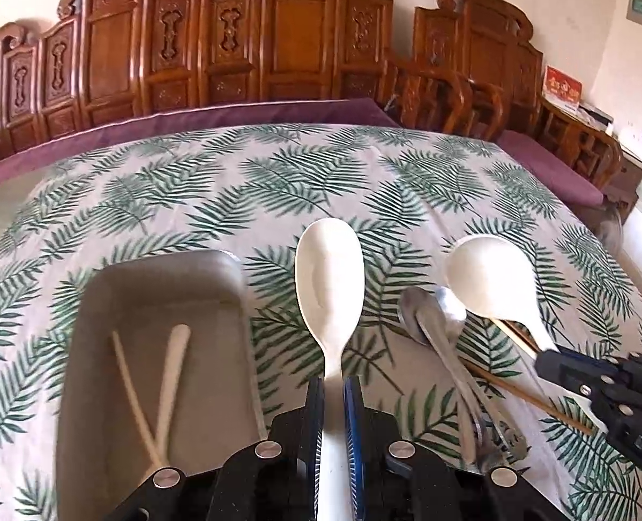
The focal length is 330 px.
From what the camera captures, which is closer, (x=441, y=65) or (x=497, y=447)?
(x=497, y=447)

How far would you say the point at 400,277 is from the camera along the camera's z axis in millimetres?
302

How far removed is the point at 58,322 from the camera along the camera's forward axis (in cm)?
22.8

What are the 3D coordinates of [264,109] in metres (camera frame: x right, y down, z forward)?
(-0.186, -0.501, 0.995)

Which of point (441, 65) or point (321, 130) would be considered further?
point (441, 65)

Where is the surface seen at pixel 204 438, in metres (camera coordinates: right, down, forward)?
(-0.075, 0.110, 0.177)

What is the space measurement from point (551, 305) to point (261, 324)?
301 mm

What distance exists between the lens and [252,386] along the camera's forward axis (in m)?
0.21

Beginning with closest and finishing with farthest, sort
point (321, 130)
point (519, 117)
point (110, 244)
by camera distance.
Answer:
point (110, 244) → point (321, 130) → point (519, 117)

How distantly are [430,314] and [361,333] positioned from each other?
5.7cm

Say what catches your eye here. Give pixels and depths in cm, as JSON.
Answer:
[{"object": "pale fork", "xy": [137, 400], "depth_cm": 18.8}, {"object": "white spoon", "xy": [330, 272], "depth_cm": 15.8}, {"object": "metal spoons", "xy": [429, 315], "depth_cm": 25.0}, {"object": "grey tray", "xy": [212, 357], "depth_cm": 22.1}, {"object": "carved wooden bench", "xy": [249, 47], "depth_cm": 98.9}]

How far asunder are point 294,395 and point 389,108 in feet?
3.58

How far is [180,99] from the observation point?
1.03 metres

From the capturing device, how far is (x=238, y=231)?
333 millimetres

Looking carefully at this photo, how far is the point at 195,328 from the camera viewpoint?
237mm

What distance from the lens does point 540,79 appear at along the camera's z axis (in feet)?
3.85

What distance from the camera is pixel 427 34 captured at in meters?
1.06

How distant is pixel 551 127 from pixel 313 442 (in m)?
1.68
